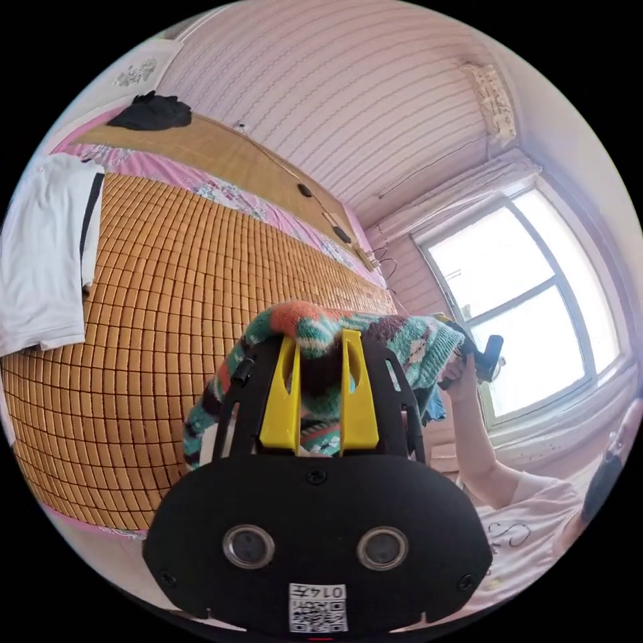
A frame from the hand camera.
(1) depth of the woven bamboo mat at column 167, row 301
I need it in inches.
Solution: 10.8 in.
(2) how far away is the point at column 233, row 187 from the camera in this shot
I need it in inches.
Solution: 20.7 in.
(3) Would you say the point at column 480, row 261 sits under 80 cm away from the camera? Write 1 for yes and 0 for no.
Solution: 0
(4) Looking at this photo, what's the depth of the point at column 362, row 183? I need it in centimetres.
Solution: 135.4 cm.
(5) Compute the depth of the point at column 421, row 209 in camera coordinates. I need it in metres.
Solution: 1.438 m.
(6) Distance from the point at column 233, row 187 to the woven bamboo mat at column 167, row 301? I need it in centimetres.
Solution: 53.1 cm.
